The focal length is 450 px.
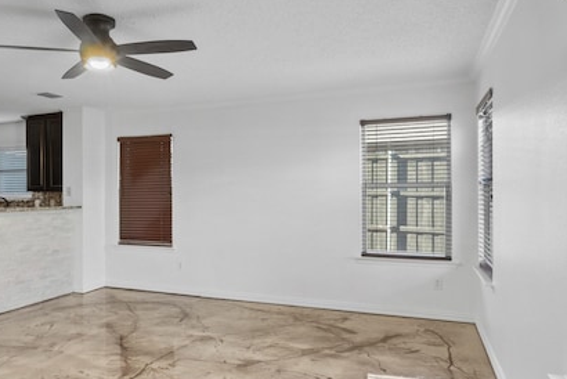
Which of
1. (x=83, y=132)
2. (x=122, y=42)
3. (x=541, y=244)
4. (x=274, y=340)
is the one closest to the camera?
(x=541, y=244)

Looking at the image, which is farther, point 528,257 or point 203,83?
point 203,83

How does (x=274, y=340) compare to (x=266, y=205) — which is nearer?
(x=274, y=340)

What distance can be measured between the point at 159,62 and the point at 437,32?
2202mm

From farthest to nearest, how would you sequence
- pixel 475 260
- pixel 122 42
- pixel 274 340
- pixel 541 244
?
1. pixel 475 260
2. pixel 274 340
3. pixel 122 42
4. pixel 541 244

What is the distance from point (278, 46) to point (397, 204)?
235cm

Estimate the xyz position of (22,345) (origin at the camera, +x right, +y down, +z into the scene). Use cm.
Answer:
(-229, 137, 367)

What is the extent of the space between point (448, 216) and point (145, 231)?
12.1 feet

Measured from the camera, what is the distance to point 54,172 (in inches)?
228

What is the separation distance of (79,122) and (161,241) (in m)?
1.90

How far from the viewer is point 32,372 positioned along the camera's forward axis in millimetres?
3101

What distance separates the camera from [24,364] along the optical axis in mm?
3253

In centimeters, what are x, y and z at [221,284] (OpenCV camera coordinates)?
(-79, 119, 557)

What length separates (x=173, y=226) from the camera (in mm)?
5745

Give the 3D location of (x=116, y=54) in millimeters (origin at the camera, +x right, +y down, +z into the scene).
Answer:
(-1089, -879, 2829)

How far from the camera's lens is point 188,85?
463 cm

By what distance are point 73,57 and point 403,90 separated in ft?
10.8

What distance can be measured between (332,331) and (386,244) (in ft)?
4.08

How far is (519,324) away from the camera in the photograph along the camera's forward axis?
8.80ft

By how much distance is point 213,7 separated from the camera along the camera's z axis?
9.04 ft

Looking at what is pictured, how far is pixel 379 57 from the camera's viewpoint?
394 cm

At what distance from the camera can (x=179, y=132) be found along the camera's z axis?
18.7ft
